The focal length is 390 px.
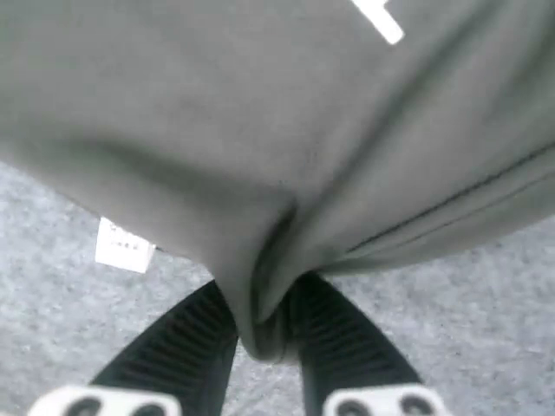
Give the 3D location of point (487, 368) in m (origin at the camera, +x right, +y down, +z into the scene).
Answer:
(0.066, 0.052, 0.128)

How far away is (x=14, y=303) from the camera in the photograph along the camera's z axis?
0.135 m

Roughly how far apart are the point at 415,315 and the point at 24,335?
0.451ft

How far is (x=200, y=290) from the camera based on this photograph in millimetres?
110

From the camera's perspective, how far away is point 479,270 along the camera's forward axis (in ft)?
0.358

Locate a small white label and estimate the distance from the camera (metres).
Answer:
[125, 246], 0.115 metres

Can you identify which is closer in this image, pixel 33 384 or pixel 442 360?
pixel 442 360

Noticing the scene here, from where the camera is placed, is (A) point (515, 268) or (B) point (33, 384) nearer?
(A) point (515, 268)

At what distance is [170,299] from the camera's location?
4.90 inches

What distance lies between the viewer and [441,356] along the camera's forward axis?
0.127 metres

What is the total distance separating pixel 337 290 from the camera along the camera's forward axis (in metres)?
0.112

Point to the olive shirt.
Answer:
[260, 130]

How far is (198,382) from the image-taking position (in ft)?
0.275

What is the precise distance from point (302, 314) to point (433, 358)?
5.4 cm

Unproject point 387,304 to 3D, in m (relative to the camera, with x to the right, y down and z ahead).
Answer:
(0.031, 0.029, 0.120)

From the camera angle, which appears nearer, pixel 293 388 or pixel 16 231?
pixel 16 231

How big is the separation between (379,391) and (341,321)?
0.025m

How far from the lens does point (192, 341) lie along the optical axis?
0.307 feet

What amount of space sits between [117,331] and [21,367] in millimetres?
52
